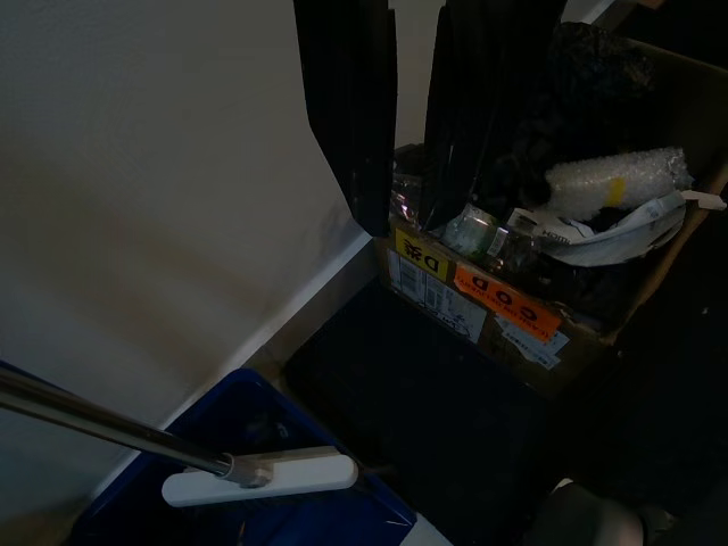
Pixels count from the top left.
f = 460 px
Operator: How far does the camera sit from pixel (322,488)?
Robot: 36.1 centimeters
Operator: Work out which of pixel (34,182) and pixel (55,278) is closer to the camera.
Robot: pixel (34,182)
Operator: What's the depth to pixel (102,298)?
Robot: 29.7 centimeters
